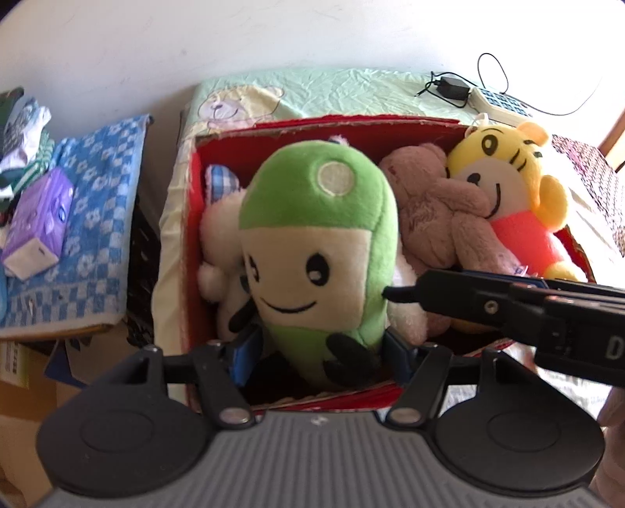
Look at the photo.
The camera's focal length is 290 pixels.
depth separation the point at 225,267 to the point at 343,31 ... 0.293 m
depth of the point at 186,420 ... 0.053 m
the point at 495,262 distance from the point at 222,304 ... 0.172 m
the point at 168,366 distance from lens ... 0.085 m
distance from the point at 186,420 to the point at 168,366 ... 0.039 m
